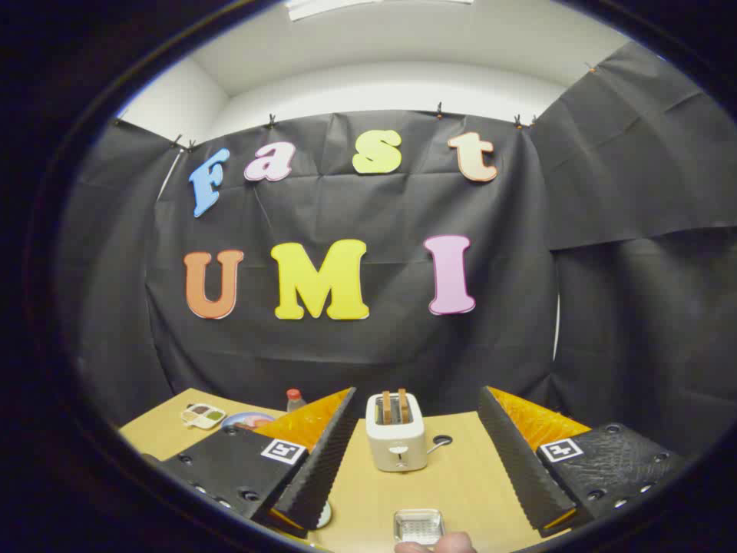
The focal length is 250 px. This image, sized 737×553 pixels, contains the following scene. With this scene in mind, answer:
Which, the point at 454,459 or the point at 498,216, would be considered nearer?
the point at 454,459

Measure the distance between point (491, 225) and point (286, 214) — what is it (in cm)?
77.4

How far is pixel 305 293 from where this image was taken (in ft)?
2.823

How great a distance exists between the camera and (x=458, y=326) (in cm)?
81.2

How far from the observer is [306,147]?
916 millimetres

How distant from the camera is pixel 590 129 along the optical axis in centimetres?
41.2

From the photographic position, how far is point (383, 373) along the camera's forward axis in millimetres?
807

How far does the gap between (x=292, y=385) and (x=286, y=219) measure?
70.6 cm

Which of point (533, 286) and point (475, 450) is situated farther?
point (533, 286)

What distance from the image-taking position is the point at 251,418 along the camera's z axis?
0.600m

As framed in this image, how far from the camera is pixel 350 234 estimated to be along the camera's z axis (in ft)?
2.880

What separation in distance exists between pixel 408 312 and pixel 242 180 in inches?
37.82

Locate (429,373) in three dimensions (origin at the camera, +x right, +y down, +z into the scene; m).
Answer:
(0.204, 0.399, 0.802)

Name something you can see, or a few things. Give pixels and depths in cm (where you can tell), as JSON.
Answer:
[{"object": "white toaster", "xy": [396, 442], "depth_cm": 37.6}, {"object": "red cap", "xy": [295, 395], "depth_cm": 49.8}, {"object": "round plate", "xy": [246, 419], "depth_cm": 58.8}, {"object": "small square metal tray", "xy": [418, 526]}, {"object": "small divided dish", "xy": [203, 416]}, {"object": "wooden table", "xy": [453, 484]}]

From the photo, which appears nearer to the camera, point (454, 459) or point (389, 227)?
point (454, 459)

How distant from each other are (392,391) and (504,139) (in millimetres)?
1306

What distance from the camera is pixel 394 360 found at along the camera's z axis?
809 millimetres

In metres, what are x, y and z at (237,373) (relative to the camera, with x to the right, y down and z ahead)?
(-0.559, 0.432, 0.826)
